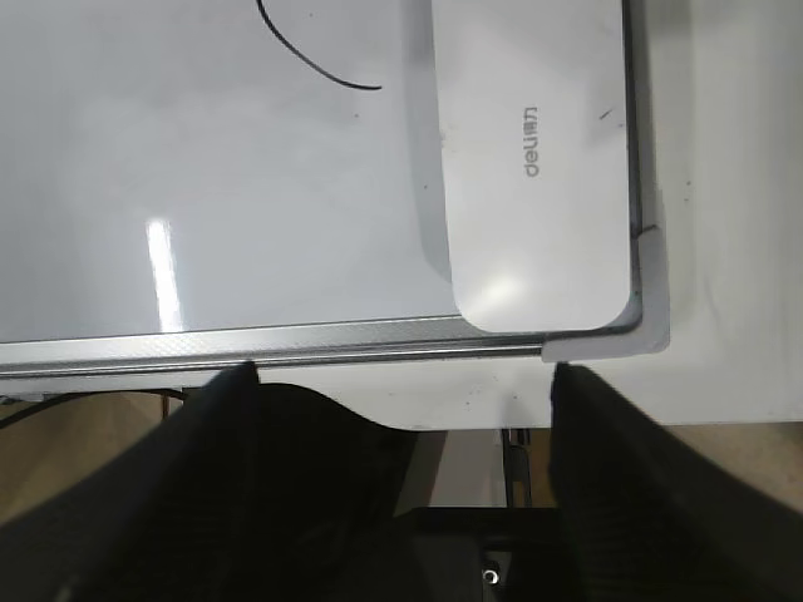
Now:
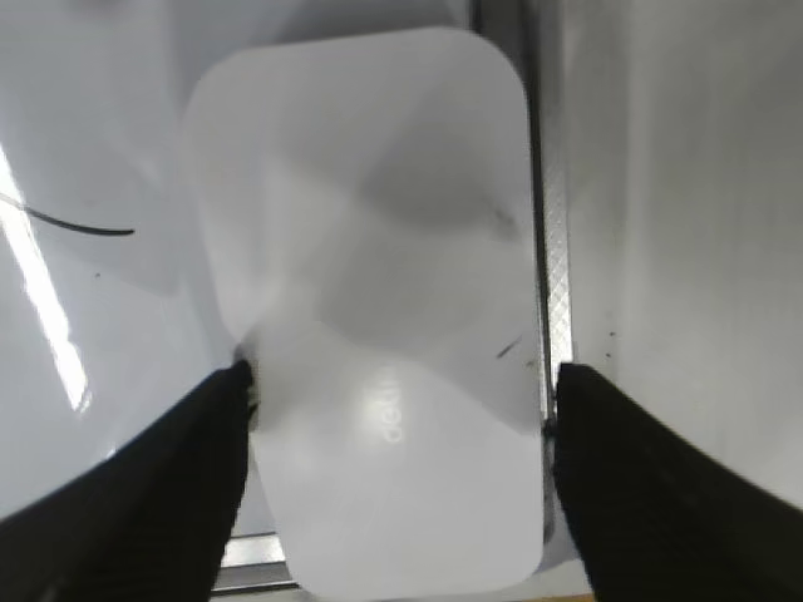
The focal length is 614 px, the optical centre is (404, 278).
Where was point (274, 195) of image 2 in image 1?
[478, 20]
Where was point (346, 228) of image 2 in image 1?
[516, 37]
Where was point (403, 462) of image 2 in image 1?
[537, 196]
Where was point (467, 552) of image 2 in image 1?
[575, 281]
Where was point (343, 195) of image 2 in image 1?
[516, 18]
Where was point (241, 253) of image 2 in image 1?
[456, 54]
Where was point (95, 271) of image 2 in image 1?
[356, 113]
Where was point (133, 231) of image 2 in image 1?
[381, 87]
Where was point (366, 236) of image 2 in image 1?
[527, 41]
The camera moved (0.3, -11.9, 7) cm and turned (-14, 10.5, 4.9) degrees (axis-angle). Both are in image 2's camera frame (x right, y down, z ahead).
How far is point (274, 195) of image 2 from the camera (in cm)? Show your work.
In image 1: (478, 20)
Lens distortion: small
Corrected for the turn = (478, 20) rotated by (14, -10.5, -4.9) degrees = (334, -182)
Parallax in y = -182 − 195 = -377 px
Pixels from centre = -182 − 278 = -460 px
Depth = (focal length × move down − pixels from centre × move ahead) / parallax = (614 × (-11.9) − (-460) × 7) / (-377) = (-7306.6 − (-3220)) / (-377) = -4086.6 / (-377) = 10.8 cm
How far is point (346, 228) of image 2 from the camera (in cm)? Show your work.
In image 1: (516, 37)
Lens distortion: small
Corrected for the turn = (516, 37) rotated by (14, -10.5, -4.9) degrees = (379, -159)
Parallax in y = -159 − 228 = -387 px
Pixels from centre = -159 − 278 = -437 px
Depth = (focal length × move down − pixels from centre × move ahead) / parallax = (614 × (-11.9) − (-437) × 7) / (-387) = (-7306.6 − (-3059)) / (-387) = -4247.6 / (-387) = 11.0 cm
